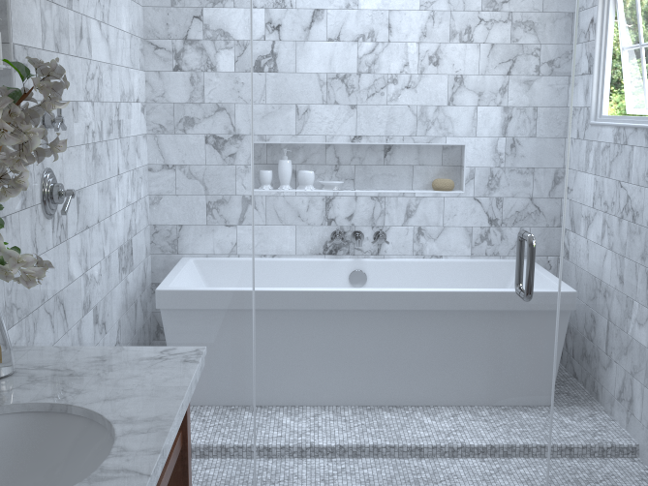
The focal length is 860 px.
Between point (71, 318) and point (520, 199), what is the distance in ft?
10.8

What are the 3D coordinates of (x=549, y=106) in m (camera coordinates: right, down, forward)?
(1.72, -1.05, 6.59)

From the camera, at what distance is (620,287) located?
5.53 metres

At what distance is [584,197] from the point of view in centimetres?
614

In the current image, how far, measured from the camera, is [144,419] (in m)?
1.70

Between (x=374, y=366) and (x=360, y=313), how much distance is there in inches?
13.5

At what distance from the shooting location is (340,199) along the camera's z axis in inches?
248

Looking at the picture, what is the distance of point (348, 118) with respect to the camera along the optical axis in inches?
255

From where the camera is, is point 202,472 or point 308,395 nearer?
point 202,472

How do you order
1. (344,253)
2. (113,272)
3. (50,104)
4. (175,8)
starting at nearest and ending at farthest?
(50,104) < (113,272) < (344,253) < (175,8)

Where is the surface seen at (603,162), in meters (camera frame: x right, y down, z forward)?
(1.96, -0.57, 6.02)

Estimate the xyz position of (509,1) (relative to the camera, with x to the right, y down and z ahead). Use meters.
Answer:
(1.46, -1.89, 6.80)

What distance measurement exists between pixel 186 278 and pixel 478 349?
2.07 metres

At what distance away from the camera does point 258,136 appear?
6499mm

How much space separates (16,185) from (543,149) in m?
5.17

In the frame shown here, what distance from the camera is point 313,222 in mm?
6271

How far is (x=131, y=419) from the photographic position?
5.57ft

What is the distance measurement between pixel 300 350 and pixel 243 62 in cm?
251

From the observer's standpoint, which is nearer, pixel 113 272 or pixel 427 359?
pixel 427 359

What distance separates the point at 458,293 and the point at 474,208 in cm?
111

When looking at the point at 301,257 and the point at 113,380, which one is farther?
the point at 301,257

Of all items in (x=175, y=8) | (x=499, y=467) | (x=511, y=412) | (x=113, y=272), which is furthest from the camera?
(x=175, y=8)

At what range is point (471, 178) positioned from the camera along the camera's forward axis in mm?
6367
